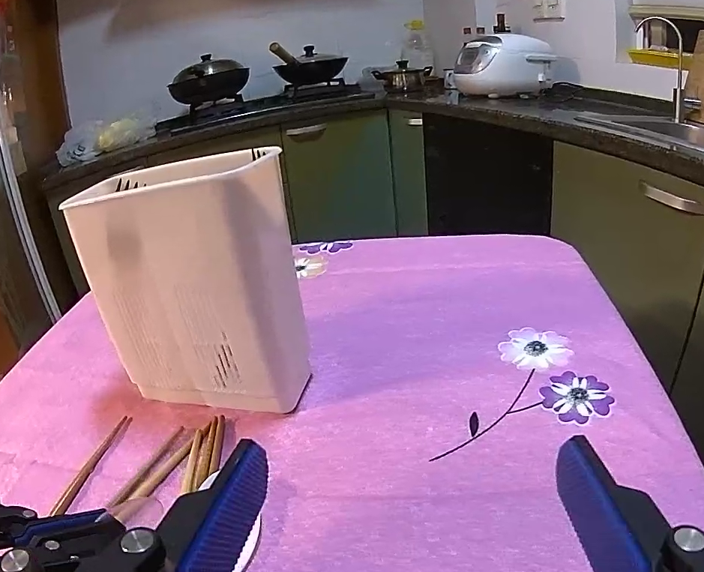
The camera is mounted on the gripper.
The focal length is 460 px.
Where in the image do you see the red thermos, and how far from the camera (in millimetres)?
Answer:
not visible
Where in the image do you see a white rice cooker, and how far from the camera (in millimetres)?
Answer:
504,65, 1238 mm
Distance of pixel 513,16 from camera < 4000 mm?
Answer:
yes
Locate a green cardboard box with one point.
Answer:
not in frame
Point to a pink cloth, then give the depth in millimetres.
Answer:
448,549, 189 mm
